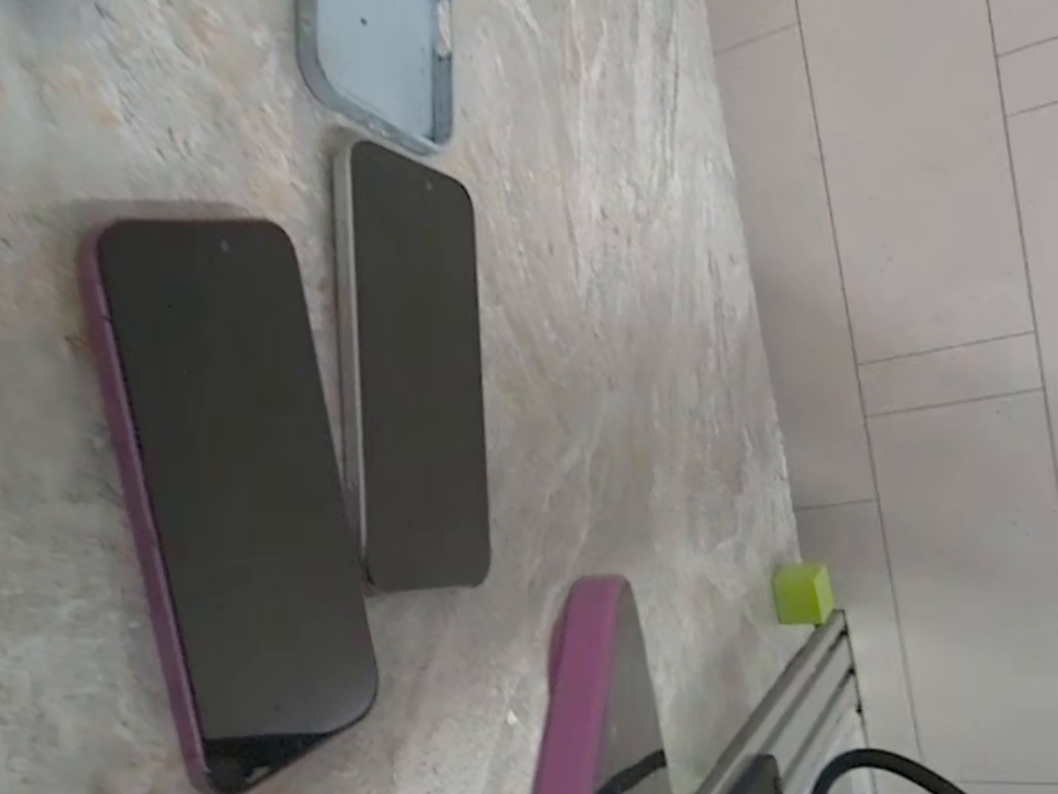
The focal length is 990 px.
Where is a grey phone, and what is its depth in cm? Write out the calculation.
Location: (413, 378)
Edges: (402, 153), (423, 589)
Apparent size = sqrt((423 - 402)^2 + (589 - 153)^2) = 437 px
Real size: about 14.6 cm
Distance = focal length * real size / apparent size = 990 * 14.6 / 437 = 33.1 cm
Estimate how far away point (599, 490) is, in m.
0.473
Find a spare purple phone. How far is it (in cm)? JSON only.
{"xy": [233, 499], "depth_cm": 27.5}
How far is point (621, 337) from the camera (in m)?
0.512
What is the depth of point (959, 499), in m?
0.729
